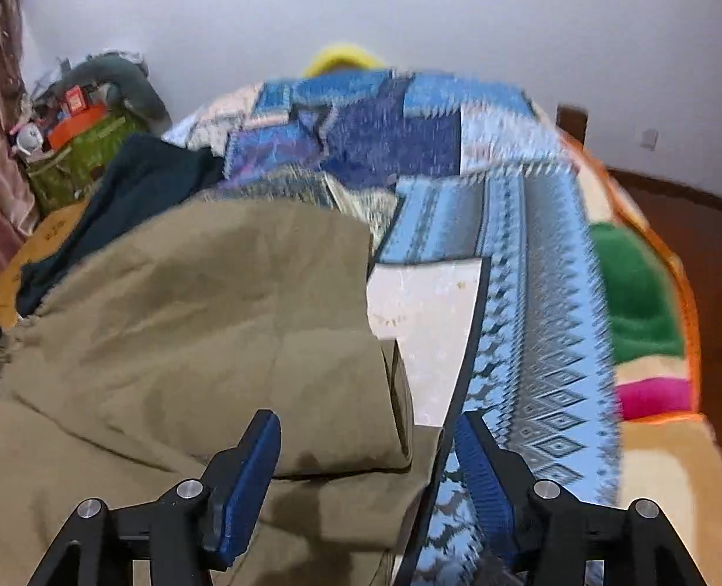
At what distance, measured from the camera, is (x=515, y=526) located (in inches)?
2.38

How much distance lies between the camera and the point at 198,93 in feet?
4.372

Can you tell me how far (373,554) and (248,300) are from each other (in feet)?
0.583

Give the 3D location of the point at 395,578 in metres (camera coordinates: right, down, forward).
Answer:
(0.015, 0.122, 0.120)

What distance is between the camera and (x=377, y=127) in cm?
48.2

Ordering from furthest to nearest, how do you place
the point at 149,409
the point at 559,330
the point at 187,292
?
the point at 187,292 → the point at 559,330 → the point at 149,409

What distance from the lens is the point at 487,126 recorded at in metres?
0.394

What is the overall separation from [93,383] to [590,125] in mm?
1641

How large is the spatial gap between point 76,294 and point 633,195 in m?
1.771

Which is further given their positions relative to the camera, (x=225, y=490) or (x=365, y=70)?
(x=365, y=70)

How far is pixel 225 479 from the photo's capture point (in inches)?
2.94

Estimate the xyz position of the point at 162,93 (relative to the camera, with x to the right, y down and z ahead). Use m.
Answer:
(-0.928, -0.973, 1.329)

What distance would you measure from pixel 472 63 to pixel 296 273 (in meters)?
1.265

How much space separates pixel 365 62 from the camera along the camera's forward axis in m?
1.165

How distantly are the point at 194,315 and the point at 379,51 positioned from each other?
1.317 m

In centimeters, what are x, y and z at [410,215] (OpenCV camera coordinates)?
(4.8, -7.6, 34.8)

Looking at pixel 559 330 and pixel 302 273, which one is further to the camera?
pixel 302 273

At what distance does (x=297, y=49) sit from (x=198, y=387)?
4.661 ft

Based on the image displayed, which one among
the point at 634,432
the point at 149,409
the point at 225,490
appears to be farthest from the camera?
the point at 149,409

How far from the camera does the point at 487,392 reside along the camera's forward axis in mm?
181

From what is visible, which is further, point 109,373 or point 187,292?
point 187,292

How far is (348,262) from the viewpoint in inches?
12.21

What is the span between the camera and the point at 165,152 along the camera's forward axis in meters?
0.448
